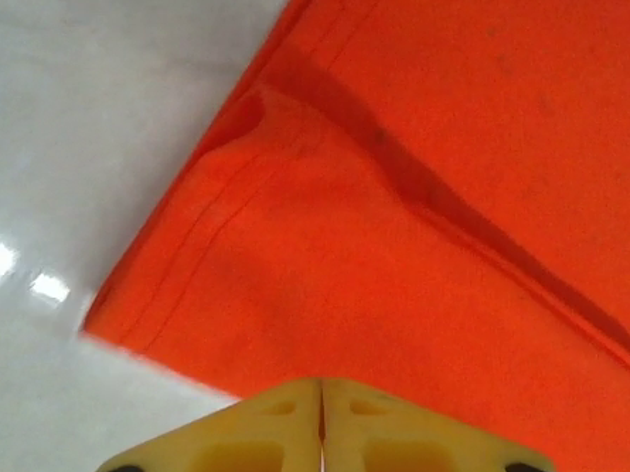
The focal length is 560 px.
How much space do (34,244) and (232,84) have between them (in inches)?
2.64

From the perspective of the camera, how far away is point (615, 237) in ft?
0.612

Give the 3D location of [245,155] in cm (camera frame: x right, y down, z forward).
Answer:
(-1.8, -2.1, 14.5)

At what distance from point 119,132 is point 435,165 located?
8.8 centimetres

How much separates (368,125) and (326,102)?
0.014 m

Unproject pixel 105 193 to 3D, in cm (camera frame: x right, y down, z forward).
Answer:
(-5.5, -1.1, 14.5)

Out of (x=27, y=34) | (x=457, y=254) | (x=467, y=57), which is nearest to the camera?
(x=27, y=34)

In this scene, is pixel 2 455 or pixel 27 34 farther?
pixel 2 455

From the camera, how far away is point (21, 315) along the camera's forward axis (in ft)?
0.502

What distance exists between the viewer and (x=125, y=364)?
0.166 m

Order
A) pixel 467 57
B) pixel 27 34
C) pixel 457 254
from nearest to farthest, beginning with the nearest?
pixel 27 34 → pixel 467 57 → pixel 457 254

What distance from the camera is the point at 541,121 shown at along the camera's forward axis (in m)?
0.164

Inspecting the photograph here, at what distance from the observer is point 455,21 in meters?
0.147

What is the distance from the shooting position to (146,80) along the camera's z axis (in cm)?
13.7

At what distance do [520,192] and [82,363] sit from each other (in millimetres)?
140

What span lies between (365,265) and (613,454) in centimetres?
14.3

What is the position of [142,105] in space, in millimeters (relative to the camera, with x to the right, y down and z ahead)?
(-44, -33, 139)

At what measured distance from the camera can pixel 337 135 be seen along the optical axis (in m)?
0.152

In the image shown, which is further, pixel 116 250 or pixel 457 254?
pixel 457 254

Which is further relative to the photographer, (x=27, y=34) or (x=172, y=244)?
(x=172, y=244)

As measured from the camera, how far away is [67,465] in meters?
0.175

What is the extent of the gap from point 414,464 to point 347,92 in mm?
101

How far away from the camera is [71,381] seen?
0.164m
